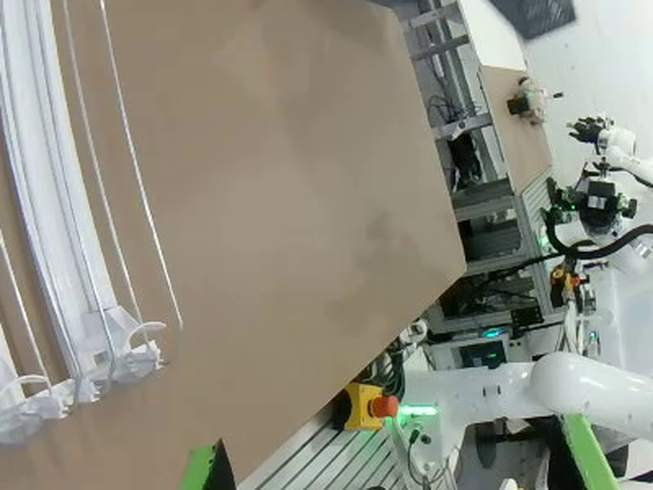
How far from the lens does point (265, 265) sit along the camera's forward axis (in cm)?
69.1

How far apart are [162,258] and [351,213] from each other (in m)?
0.39

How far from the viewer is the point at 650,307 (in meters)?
2.64

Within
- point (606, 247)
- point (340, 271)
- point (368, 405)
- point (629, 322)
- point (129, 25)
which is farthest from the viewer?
point (629, 322)

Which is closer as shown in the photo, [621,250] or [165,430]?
[165,430]

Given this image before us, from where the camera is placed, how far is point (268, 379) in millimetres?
652

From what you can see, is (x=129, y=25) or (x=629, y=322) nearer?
(x=129, y=25)

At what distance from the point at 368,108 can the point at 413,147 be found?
0.581 feet

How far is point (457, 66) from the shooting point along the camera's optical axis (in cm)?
399.8

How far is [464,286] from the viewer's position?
123.59 inches

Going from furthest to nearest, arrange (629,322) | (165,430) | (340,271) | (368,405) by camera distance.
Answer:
(629,322) > (368,405) > (340,271) > (165,430)

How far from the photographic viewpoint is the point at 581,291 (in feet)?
9.47

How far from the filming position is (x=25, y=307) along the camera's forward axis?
0.42m

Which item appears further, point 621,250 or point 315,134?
point 621,250

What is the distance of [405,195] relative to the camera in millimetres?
1078

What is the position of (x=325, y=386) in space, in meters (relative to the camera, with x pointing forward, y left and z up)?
(0.746, 0.003, -0.182)

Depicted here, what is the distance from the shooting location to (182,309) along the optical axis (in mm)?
568

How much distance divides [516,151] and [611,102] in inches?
71.54

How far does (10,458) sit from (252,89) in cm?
52.2

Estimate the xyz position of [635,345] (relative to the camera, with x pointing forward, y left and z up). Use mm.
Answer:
(2582, -1509, -482)

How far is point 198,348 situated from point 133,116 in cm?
23.9

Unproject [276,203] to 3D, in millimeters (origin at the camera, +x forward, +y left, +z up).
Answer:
(736, 63, 52)

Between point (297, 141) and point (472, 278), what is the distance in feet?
8.15
